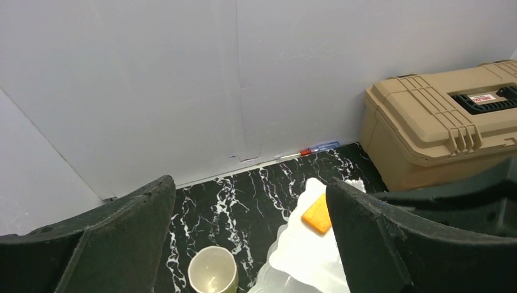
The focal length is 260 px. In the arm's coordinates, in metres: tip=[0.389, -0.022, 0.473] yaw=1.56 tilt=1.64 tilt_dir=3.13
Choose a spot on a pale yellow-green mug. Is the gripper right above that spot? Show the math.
Pale yellow-green mug: pixel (212, 267)
Going straight down, the gripper lands: below the picture
Error right in the picture: about -0.086 m
Error up in the picture: about 0.087 m
Picture right, in the arm's axes = (cos(yaw), sin(yaw)) = (cos(1.56), sin(1.56)) = (0.011, 1.000)
Picture up, in the arm's axes = (-sin(yaw), cos(yaw)) = (-1.000, 0.011)
Move = error right * picture right + error up * picture up = -0.086 * (0.011, 1.000) + 0.087 * (-1.000, 0.011) = (-0.088, -0.085) m
Target = tip + move = (0.389, -0.022) + (-0.088, -0.085) = (0.301, -0.107) m
Length of the move = sqrt((-0.088)^2 + (-0.085)^2) = 0.122 m
Lined up (within 0.02 m)? 0.122 >= 0.02, so no
